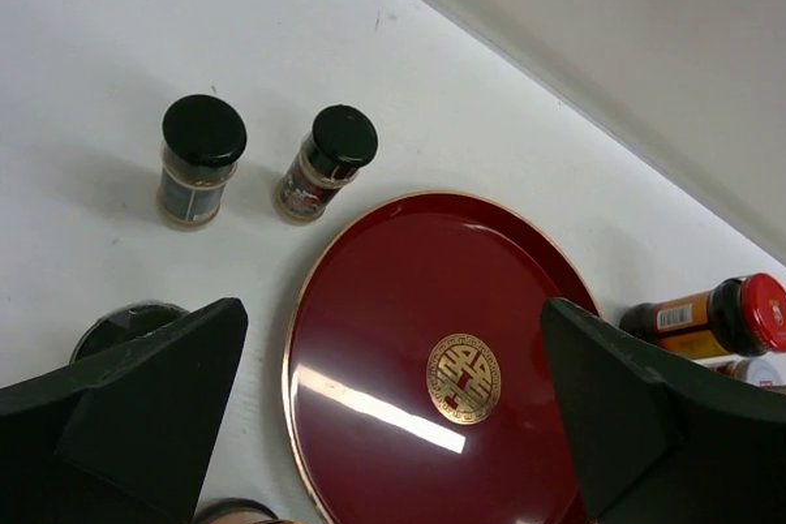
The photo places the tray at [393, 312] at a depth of 39 centimeters.
